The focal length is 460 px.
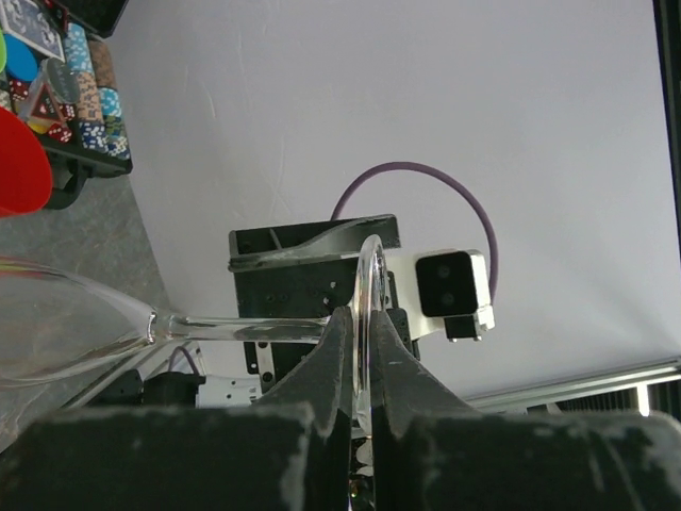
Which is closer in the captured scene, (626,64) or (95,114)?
(95,114)

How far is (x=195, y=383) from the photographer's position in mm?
606

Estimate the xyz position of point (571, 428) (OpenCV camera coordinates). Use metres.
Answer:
(0.016, 0.012, 0.031)

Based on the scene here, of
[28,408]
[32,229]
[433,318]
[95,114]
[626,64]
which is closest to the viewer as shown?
[433,318]

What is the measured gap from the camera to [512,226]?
2.649 ft

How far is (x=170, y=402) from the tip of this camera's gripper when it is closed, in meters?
0.49

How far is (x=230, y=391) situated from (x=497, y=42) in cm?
68.5

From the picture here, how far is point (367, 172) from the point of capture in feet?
2.66

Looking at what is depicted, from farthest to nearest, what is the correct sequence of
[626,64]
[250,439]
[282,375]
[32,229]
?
[626,64], [32,229], [282,375], [250,439]

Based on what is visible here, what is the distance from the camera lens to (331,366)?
9.3 centimetres

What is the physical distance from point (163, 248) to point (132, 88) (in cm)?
28.6

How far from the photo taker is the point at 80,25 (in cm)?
67.7

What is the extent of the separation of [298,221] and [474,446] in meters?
0.82

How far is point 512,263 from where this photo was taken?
0.82 metres

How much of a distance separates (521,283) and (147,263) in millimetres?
672

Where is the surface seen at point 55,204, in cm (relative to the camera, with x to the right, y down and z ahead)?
(-36.7, -6.5, 61.8)

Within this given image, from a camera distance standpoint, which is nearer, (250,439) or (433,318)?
(250,439)

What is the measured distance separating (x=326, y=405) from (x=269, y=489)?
44mm

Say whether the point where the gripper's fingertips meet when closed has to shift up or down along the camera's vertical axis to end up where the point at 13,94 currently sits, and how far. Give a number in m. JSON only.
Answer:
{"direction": "up", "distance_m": 0.199}

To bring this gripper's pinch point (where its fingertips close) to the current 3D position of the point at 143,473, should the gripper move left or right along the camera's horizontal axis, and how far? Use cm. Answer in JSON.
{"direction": "left", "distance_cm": 2.2}

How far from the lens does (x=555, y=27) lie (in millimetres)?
733

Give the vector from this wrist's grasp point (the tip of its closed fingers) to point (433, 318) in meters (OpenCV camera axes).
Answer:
(0.056, 0.024, 0.162)

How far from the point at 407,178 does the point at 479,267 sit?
535 mm

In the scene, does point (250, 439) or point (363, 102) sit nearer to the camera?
point (250, 439)

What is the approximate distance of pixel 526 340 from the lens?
2.784 feet

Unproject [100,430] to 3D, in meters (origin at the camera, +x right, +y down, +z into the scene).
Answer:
(-0.017, 0.012, 0.033)

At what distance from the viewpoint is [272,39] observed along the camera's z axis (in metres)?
0.79
